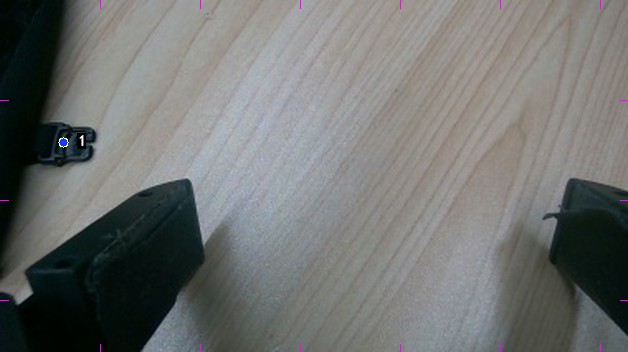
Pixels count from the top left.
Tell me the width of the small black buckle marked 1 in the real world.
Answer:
Roughly 16 millimeters
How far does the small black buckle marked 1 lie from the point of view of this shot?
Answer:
Roughly 106 millimeters
